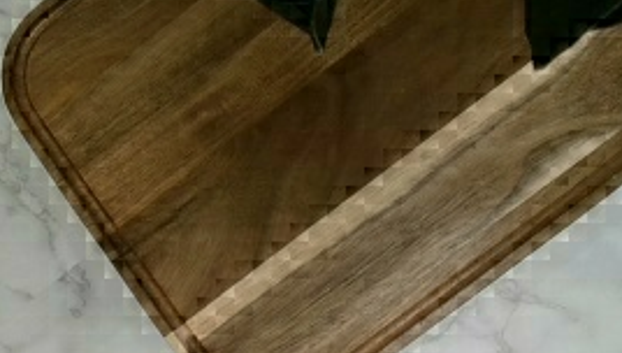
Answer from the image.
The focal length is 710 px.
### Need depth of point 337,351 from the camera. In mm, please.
428mm

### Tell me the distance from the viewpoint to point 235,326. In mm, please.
433mm

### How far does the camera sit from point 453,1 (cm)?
45.3cm

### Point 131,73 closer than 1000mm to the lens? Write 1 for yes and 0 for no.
1

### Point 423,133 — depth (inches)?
17.4in

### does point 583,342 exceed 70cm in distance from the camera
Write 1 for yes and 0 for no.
0

